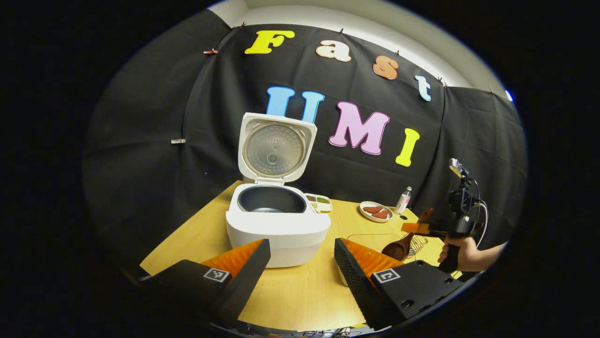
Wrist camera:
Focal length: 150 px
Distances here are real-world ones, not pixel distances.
A straight line from pixel (x=417, y=214) to pixel (x=249, y=161) would be 114 cm long.
In the real scene, pixel (x=208, y=189) and pixel (x=206, y=170) are separated by 16 cm, point to point.
Between pixel (x=249, y=161) and pixel (x=417, y=214), the one that comes first in depth is pixel (x=249, y=161).
The estimated distance from pixel (x=240, y=214) to pixel (x=338, y=201) is 67 cm.
Pixel (x=206, y=170) is at a depth of 82 cm.
